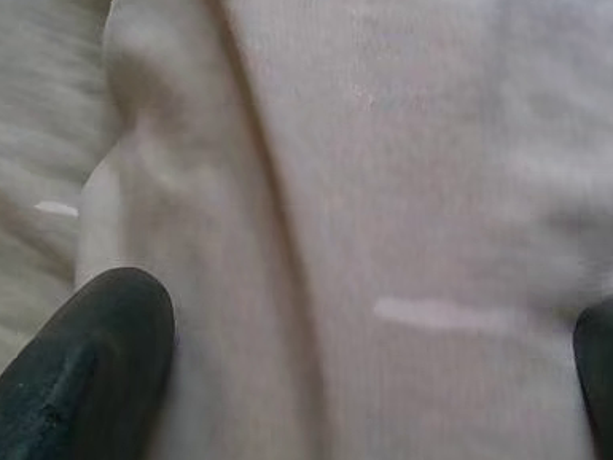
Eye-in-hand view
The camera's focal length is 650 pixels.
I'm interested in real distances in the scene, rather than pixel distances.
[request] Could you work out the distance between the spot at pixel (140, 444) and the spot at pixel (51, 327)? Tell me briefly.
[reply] Straight line: 0.8in.
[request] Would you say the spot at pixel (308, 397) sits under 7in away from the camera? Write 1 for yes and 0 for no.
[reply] 1
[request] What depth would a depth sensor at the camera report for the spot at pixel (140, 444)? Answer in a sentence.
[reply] Its depth is about 3.4in.
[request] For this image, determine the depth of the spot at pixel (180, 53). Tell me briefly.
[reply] Depth: 4.5in.
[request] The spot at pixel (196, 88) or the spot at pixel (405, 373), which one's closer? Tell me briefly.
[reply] The spot at pixel (405, 373), by the look of it.
